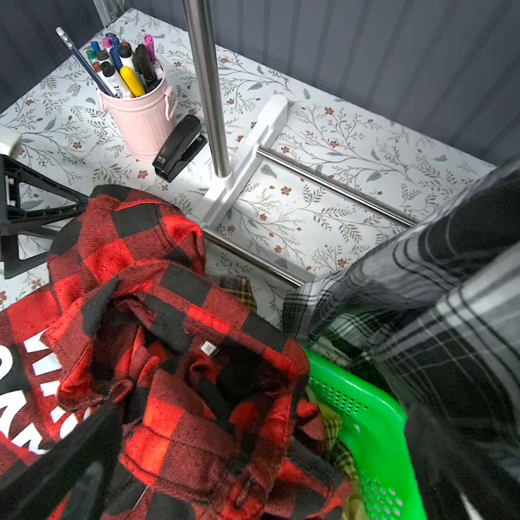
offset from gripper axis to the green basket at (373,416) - right: 4.0 inches; down: 6.7 inches
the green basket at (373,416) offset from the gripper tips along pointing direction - 5.1 inches
